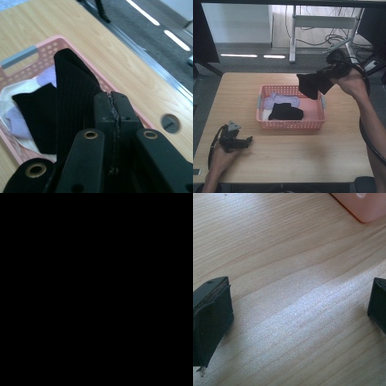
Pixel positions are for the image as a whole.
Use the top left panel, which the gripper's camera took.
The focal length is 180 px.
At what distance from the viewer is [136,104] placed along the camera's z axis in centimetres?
42.4

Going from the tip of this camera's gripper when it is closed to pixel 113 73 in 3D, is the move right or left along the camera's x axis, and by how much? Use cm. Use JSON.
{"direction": "right", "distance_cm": 3.8}

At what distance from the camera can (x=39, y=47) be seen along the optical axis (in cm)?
36.2

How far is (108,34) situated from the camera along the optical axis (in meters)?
0.51

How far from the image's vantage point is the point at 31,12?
1.677 ft

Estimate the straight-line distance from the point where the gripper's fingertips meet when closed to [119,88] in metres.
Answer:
0.33

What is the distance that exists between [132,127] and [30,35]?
0.47 metres

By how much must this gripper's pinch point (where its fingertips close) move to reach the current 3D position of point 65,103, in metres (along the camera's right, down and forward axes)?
(-0.032, -0.001, 0.029)

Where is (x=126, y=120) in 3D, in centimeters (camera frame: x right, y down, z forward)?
(1.4, 1.1, 8.0)

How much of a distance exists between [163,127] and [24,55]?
0.34m

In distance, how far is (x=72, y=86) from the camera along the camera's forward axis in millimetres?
144

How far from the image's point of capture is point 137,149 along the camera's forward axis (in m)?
0.07

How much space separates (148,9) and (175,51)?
488mm

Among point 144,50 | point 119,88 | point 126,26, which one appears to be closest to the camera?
point 119,88

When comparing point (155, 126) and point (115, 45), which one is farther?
point (115, 45)

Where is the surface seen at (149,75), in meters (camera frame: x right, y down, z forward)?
(0.142, -0.057, 0.468)

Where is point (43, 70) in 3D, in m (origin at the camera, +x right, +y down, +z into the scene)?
(-0.128, -0.063, 0.422)

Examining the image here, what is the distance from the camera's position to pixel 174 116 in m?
0.42

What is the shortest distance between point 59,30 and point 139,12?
48.78 inches

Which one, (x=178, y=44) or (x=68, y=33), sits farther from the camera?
(x=178, y=44)

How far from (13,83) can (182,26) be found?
155.3cm

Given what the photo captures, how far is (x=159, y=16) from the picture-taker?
1.51 meters

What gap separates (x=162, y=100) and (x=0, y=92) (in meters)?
0.38

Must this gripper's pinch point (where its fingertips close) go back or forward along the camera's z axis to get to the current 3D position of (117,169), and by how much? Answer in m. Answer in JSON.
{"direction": "back", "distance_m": 0.029}

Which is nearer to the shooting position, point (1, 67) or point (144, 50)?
point (1, 67)

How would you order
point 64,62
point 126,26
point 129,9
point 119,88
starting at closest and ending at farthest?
point 64,62 < point 119,88 < point 126,26 < point 129,9

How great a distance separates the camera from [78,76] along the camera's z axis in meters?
0.15
